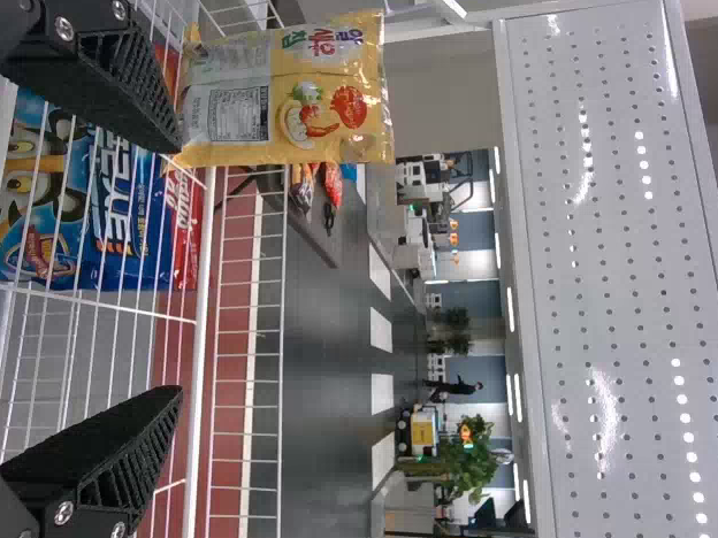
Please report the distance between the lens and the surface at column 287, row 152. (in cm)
45.8 centimetres
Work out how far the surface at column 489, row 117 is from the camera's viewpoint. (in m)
2.158 metres
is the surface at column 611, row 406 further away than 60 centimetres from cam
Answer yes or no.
no
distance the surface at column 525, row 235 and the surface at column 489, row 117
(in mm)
1901 millimetres
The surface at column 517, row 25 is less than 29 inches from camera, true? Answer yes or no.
yes
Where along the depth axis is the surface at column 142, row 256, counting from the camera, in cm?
47.9 centimetres
